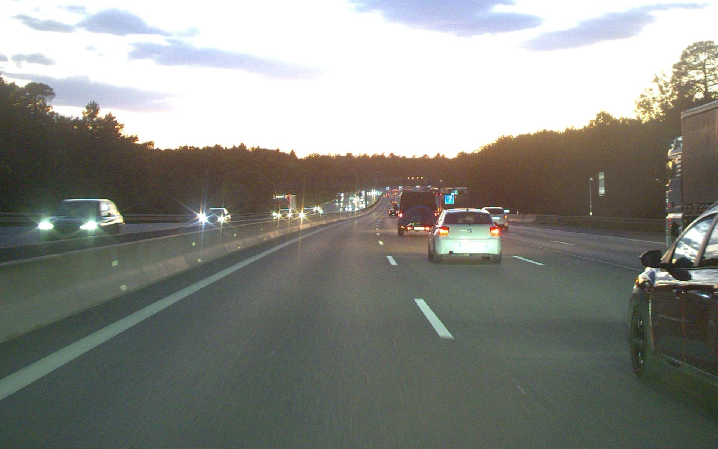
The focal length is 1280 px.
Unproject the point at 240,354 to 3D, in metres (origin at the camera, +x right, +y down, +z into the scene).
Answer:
(-1.20, 1.39, 13.30)

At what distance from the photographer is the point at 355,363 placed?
12.6 metres

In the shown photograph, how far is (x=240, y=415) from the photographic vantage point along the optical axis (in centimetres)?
946

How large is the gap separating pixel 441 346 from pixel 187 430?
5.74 m

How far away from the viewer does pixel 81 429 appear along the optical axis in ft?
28.9

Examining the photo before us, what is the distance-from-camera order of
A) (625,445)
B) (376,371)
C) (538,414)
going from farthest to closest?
(376,371), (538,414), (625,445)

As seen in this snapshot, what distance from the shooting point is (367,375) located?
11768mm

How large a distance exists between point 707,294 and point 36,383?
562 centimetres

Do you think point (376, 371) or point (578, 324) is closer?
point (376, 371)

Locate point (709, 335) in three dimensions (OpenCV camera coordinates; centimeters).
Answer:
(255, 83, 924)

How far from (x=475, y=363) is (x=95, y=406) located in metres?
4.32

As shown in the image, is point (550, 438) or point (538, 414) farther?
point (538, 414)

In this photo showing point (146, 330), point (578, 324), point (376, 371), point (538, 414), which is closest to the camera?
point (538, 414)

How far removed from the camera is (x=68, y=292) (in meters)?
17.0

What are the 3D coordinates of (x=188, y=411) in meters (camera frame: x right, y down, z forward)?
(-1.26, 1.43, 9.62)

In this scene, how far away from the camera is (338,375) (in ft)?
38.6

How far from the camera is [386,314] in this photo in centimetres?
1835

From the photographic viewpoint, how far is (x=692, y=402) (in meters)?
9.60

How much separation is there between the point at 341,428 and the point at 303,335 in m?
6.41

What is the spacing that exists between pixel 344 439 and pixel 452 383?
2.77 meters

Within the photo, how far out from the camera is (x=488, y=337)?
15.2 meters

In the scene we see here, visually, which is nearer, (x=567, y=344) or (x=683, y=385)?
(x=683, y=385)

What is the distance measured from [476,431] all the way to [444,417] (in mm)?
591
